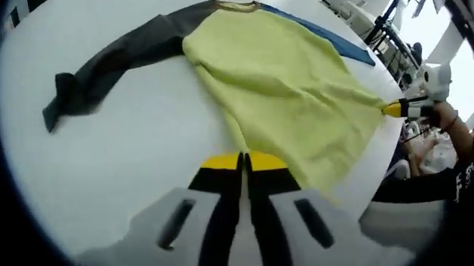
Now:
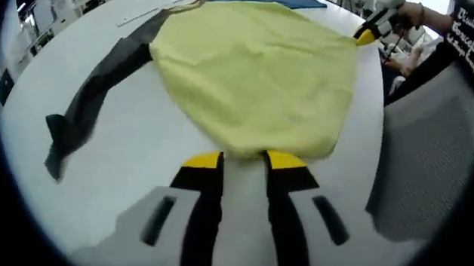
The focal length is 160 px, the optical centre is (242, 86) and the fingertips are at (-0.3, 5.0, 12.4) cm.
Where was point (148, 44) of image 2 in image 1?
[183, 37]
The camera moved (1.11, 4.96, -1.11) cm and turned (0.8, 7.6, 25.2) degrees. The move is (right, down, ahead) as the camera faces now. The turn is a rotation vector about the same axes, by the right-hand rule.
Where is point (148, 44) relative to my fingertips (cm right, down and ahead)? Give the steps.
Same point in image 1: (183, 37)
Lens distortion: too large to triangulate
Estimated depth ~ 22.4 cm
Right of the camera ~ -15.5 cm
Down from the camera ~ -7.1 cm
From the fingertips = (right, down, depth) - fingertips = (-15.5, -7.1, 22.4) - (-0.3, 5.0, 12.4) = (-15.2, -12.1, 10.0) cm
If I closed now, would that point be between the fingertips? no
